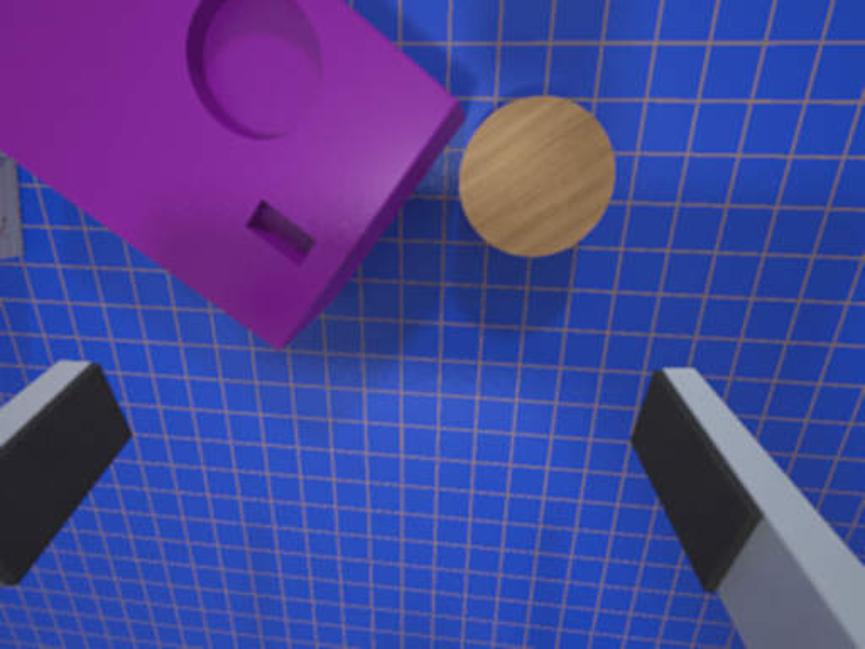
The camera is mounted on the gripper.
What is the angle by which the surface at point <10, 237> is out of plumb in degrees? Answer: 0°
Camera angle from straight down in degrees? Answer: 21°
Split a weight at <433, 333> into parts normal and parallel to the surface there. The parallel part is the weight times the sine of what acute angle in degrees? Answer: 0°
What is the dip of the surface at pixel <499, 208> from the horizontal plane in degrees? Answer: 0°
